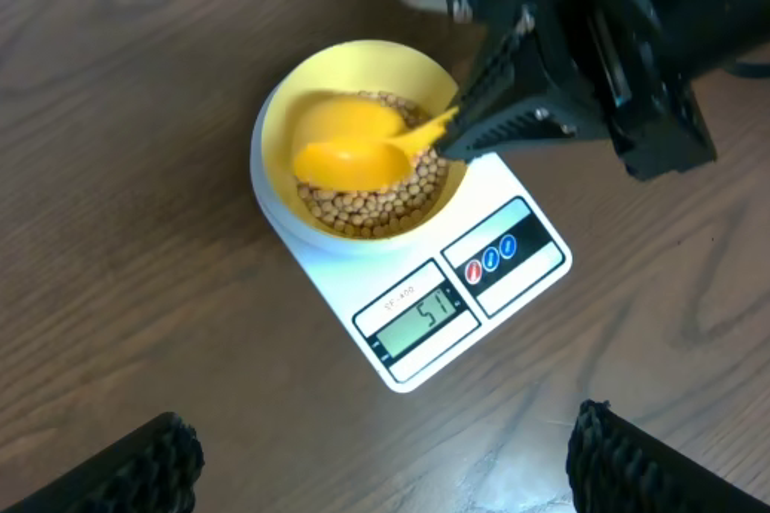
Going 20 inches along the direction the fingers point: short of the pale yellow bowl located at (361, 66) still?

no

In end-effector terms, how much left/right and up/down until the tool tip points at the pale yellow bowl?

left by 0.5 inches, up by 2.1 inches

How far is the white scale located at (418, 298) beyond where the jaws currently end, along the gripper axis?

around 8.1 inches

L/R offset to the white scale from the tips?

right by 0.9 inches

